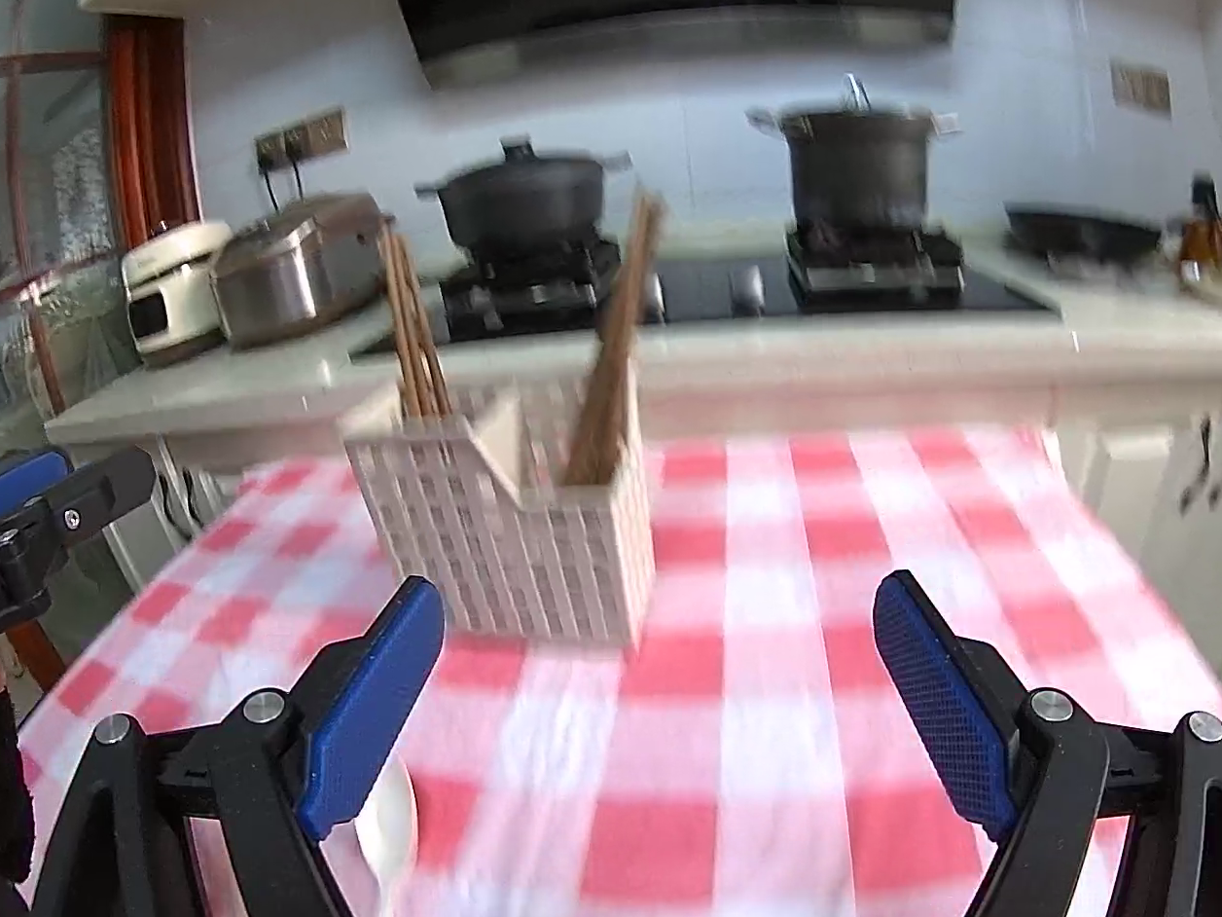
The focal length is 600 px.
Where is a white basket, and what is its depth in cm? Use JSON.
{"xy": [523, 557], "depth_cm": 29.7}
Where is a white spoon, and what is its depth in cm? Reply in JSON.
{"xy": [389, 821], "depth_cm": 20.6}
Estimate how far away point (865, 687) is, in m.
0.277
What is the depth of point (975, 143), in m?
0.912
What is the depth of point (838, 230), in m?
0.688
